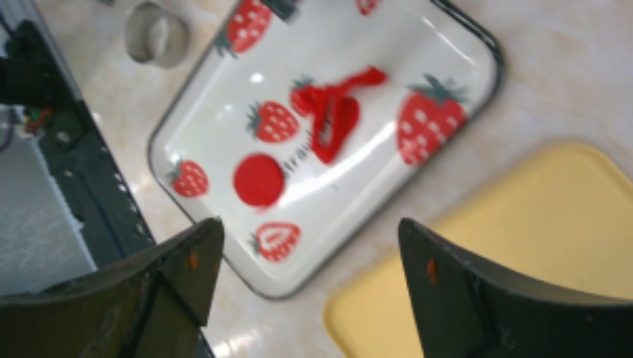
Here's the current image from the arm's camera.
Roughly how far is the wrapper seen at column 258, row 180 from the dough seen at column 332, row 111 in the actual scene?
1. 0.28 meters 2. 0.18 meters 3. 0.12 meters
3
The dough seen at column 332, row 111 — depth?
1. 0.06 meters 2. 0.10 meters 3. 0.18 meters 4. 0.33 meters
4
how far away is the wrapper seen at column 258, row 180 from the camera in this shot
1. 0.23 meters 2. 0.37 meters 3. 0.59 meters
2
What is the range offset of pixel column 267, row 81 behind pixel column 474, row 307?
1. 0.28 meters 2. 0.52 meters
1
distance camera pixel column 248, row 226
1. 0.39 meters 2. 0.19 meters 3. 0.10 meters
1
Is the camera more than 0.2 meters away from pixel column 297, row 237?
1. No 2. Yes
2
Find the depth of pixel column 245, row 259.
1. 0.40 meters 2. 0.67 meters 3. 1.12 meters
1
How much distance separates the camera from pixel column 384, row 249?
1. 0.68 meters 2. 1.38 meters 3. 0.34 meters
3
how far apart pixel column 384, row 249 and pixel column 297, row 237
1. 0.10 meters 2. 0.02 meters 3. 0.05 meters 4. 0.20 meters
1
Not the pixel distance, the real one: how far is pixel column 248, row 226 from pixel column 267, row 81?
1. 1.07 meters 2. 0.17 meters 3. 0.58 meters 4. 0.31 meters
2
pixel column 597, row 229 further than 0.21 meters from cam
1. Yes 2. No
1
